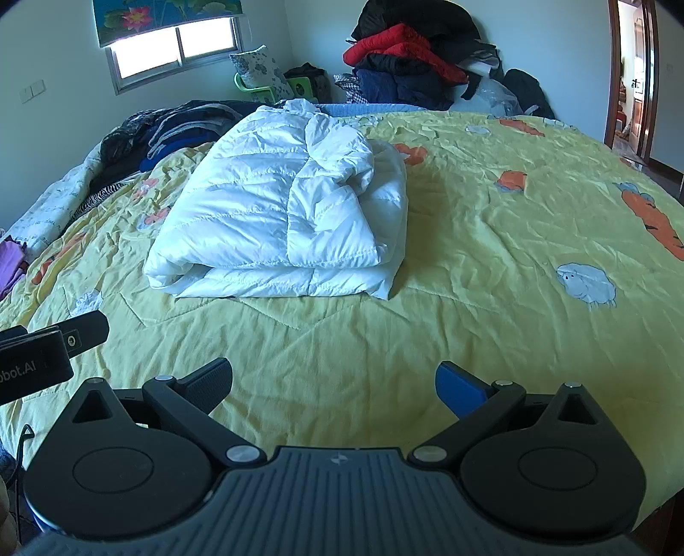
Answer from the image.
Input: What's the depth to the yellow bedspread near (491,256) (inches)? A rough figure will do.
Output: about 12 inches
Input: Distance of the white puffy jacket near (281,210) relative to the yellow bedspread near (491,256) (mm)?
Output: about 211 millimetres
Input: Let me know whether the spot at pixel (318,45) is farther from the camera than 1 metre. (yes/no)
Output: yes
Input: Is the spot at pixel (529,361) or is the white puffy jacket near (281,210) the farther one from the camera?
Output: the white puffy jacket near (281,210)
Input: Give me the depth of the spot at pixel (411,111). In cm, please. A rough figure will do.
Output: about 78 centimetres
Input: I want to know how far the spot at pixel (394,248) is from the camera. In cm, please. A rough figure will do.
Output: about 27 centimetres
